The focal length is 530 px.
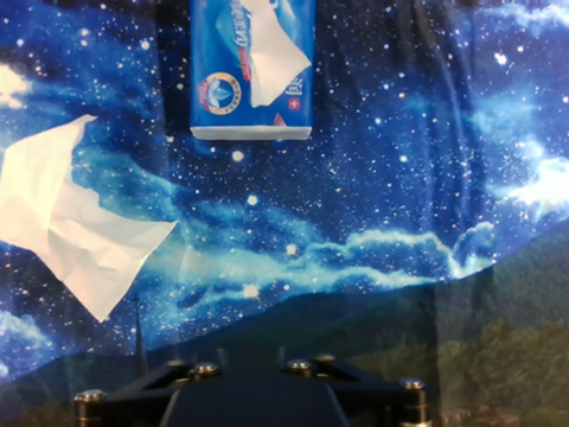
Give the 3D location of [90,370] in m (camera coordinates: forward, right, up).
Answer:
(0.432, -0.159, -0.129)

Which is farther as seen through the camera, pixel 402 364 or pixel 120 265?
pixel 402 364

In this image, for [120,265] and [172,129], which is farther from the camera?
[172,129]

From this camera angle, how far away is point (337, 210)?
448 mm

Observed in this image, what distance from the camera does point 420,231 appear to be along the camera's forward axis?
0.453 metres

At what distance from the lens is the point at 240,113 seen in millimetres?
397

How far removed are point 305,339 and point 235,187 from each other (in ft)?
0.456

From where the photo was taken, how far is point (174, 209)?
1.438ft

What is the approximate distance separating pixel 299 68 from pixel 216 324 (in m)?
0.214

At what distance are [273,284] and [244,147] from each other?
4.56 inches

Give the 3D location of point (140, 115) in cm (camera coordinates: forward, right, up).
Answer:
(43.7, -11.9, 8.1)

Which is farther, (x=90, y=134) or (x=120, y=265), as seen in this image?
(x=90, y=134)

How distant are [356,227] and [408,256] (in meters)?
0.050

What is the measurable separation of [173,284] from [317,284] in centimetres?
11.9

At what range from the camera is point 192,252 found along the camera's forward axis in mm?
439

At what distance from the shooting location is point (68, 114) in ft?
1.421

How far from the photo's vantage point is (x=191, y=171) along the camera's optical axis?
440 mm

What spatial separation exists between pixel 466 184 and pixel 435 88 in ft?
0.275

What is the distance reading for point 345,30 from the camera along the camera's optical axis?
45.1 cm

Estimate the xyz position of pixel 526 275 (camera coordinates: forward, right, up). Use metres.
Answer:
(0.459, 0.202, -0.052)

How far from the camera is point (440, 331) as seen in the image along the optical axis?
45.3 centimetres
